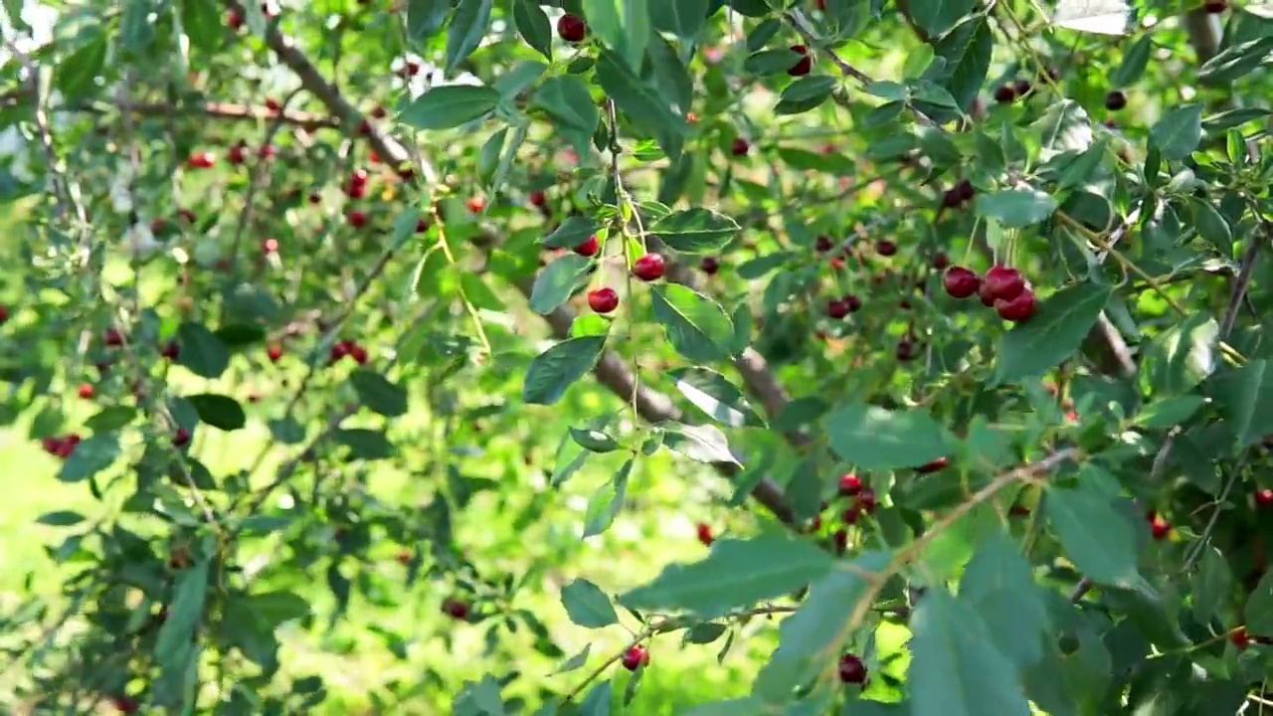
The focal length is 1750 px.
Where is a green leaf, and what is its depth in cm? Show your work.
Pixel: (733, 577)
Opposite edges: (622, 603), (827, 554)
Size in pixels = √((827 - 622)² + (603 - 554)²) = 211 px
Real size ≈ 7.5 cm
Distance from the camera = focal length · real size / size in pixels = 1750 · 7.5 / 211 = 62.2 cm
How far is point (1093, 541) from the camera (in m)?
0.67
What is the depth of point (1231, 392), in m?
0.83
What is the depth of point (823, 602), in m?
0.61
